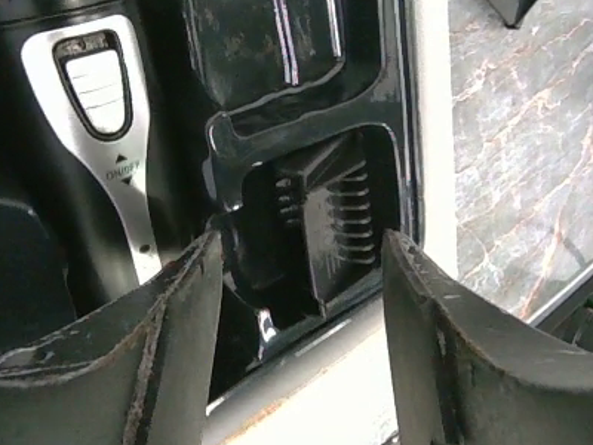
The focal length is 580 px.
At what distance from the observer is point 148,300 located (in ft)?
0.331

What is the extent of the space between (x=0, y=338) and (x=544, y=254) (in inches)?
13.65

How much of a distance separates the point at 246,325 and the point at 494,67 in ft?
0.653

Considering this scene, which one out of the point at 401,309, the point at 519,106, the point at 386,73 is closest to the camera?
the point at 401,309

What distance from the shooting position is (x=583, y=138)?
1.229ft

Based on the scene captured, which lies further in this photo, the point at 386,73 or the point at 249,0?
the point at 386,73

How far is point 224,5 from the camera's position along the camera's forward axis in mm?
144

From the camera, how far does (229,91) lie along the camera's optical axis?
0.152 meters

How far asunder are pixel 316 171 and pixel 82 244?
0.067 meters

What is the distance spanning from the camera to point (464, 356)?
0.076m

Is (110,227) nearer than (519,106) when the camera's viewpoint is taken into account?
Yes

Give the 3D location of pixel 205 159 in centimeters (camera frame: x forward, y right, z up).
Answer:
(14.4, -2.3, 1.6)

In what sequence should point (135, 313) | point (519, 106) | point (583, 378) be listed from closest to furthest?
1. point (583, 378)
2. point (135, 313)
3. point (519, 106)

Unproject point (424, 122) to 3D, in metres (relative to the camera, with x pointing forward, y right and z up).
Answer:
(0.181, 0.041, 0.032)

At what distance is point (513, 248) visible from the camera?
1.172 feet

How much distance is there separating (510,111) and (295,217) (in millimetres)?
193

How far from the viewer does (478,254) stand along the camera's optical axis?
33.4 cm

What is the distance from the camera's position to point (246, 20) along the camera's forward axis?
150 millimetres

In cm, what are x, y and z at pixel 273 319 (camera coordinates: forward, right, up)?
(17.6, -0.7, -2.9)

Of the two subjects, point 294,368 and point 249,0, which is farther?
point 294,368

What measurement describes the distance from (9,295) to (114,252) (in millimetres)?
25

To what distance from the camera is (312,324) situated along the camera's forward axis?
183 millimetres
